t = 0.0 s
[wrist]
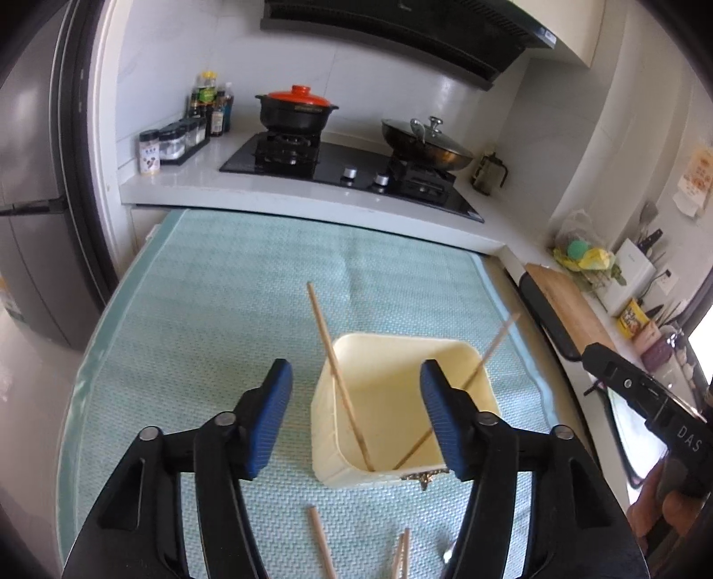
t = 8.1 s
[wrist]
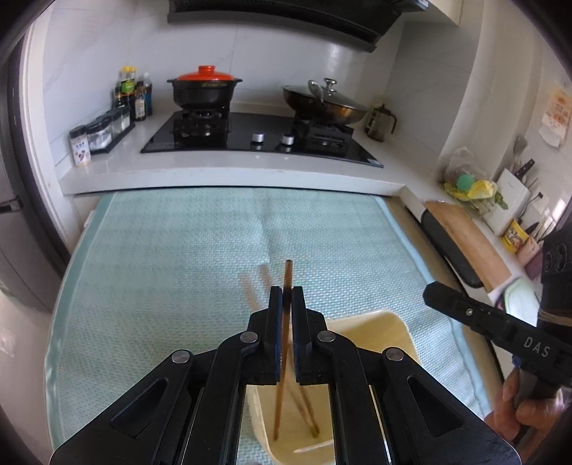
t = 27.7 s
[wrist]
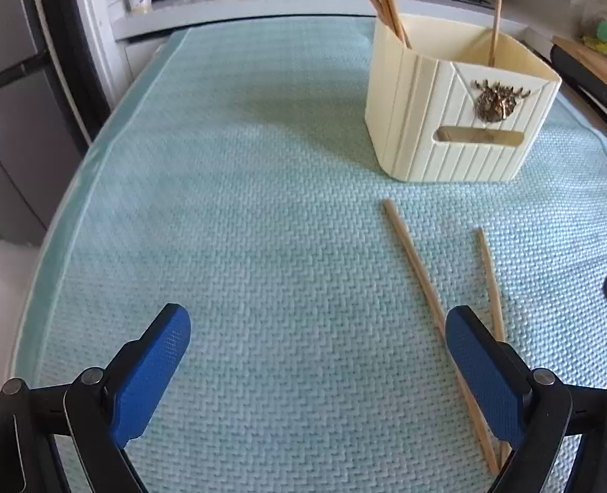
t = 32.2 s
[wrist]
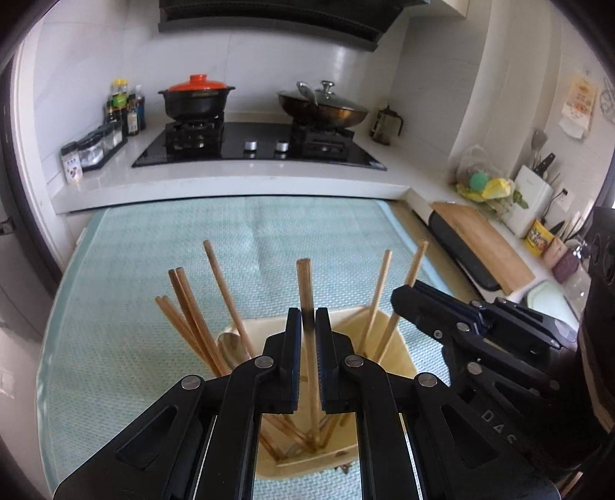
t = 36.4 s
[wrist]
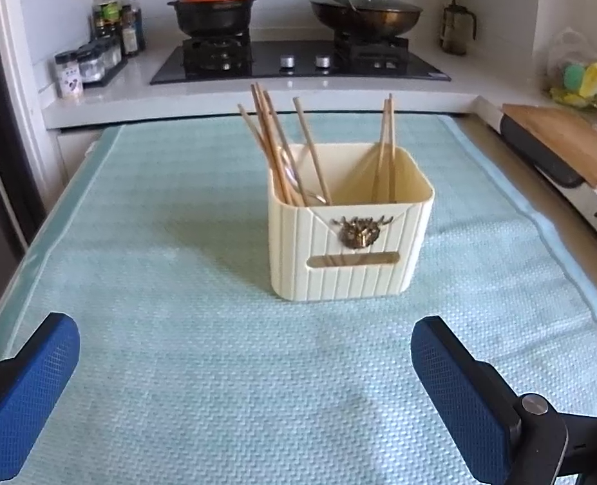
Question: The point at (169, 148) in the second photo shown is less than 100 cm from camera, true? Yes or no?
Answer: Yes

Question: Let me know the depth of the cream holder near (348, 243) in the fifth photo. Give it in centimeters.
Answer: Around 38.4 cm

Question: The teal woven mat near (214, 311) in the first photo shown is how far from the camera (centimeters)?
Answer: Around 37.0 cm

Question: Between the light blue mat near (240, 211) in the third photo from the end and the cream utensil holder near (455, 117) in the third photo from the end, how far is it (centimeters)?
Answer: Around 19.5 cm

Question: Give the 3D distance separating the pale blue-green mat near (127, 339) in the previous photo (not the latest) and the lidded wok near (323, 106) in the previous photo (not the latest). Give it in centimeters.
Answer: Around 70.7 cm

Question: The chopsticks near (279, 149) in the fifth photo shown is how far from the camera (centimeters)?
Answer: Around 42.7 cm

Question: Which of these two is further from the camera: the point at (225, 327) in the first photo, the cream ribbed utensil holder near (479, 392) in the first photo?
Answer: The point at (225, 327) in the first photo

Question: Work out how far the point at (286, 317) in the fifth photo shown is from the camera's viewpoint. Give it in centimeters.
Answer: Around 41.9 cm

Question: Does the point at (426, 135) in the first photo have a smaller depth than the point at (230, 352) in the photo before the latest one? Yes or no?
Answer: No

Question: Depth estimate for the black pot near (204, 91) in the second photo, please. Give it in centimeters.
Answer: Around 52.5 cm

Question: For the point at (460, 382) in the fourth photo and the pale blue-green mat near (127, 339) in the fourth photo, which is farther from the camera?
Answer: The pale blue-green mat near (127, 339) in the fourth photo

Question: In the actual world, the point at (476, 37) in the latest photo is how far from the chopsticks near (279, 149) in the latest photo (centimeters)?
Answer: Around 111.0 cm

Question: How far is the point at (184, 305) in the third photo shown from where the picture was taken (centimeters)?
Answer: Around 22.3 cm

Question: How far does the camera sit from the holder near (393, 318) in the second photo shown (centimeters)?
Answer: Around 20.3 cm

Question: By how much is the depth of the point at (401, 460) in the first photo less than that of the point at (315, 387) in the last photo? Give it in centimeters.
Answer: 7.1 cm

